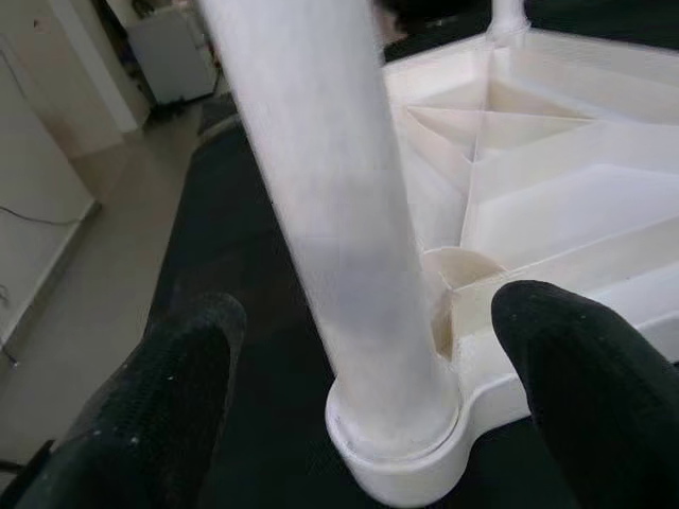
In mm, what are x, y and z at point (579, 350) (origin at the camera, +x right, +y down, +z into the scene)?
(38, 16, 70)

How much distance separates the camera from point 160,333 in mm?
75

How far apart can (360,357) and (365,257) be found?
3.6 cm

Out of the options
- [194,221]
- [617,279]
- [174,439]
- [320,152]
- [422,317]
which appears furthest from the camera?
[194,221]

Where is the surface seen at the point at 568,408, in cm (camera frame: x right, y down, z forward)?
(3.8, 2.6, 7.3)

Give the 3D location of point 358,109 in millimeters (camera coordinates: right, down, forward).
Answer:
(3, -29, 89)

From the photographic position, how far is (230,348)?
89mm

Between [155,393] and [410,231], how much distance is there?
69 mm

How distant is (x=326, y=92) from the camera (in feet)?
0.277

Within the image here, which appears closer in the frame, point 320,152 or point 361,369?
point 320,152

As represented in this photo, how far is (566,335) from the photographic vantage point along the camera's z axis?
2.90 inches

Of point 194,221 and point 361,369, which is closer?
point 361,369

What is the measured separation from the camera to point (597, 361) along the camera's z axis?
6.7 centimetres

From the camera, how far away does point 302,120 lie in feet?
0.284

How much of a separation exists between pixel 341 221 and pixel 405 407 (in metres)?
0.075

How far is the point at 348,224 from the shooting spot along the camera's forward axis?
0.098m

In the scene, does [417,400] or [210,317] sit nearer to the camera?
[210,317]

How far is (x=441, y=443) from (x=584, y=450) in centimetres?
9.2

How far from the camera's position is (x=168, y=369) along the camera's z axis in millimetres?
68

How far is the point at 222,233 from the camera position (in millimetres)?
423

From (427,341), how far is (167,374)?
85mm

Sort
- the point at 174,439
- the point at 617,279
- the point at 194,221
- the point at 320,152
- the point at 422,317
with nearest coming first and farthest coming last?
the point at 174,439
the point at 320,152
the point at 422,317
the point at 617,279
the point at 194,221
